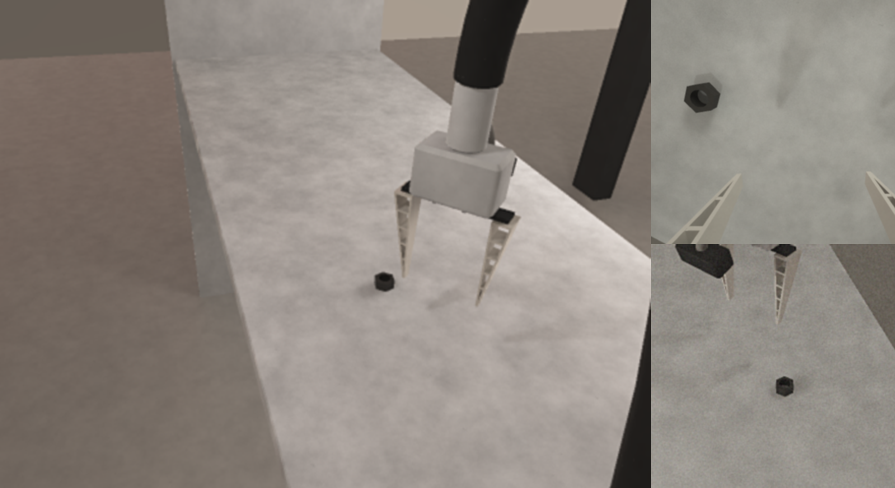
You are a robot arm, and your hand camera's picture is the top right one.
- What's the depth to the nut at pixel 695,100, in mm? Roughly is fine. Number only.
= 201
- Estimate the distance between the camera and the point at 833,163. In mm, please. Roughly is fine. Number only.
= 207
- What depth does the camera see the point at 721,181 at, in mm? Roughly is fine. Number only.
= 235
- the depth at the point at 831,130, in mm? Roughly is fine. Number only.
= 195
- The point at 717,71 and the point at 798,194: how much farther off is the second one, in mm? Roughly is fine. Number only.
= 30
